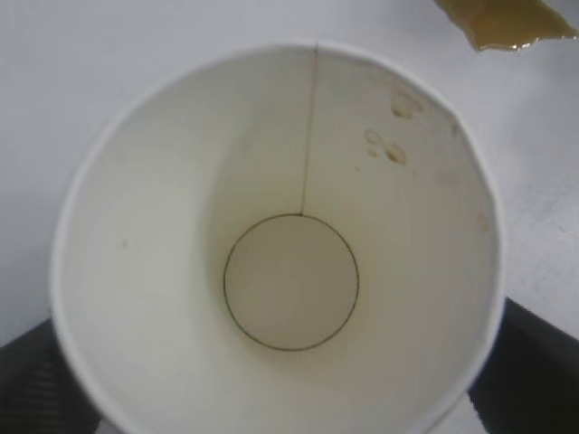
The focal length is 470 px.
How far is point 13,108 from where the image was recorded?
0.721ft

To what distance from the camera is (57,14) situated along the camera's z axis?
0.769ft

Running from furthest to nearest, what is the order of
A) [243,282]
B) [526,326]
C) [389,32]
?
[389,32], [243,282], [526,326]

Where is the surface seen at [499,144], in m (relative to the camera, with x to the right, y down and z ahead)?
(0.094, -0.028, 0.216)

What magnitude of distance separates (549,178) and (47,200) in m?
0.23

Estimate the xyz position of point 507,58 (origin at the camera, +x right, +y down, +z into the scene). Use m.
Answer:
(0.101, -0.070, 0.225)

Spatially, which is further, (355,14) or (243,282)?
(355,14)

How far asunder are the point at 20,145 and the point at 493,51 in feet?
0.74

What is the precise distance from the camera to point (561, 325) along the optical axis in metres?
0.20

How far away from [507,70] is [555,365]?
0.18m

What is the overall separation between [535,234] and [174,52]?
0.19m

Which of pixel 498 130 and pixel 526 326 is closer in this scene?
pixel 526 326

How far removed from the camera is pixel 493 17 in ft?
0.75

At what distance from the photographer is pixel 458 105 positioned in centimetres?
22.1

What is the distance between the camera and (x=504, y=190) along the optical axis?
0.21 meters

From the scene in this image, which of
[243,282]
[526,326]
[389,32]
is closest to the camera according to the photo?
[526,326]

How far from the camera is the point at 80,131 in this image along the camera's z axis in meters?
0.22

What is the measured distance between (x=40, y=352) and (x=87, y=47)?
0.19 m

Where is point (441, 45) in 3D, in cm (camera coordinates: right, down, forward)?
(7.1, -7.7, 22.8)

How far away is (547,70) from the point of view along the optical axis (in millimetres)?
223

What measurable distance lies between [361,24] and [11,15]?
17.4 cm

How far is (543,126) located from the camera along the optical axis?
0.22 meters

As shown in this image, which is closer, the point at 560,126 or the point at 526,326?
the point at 526,326
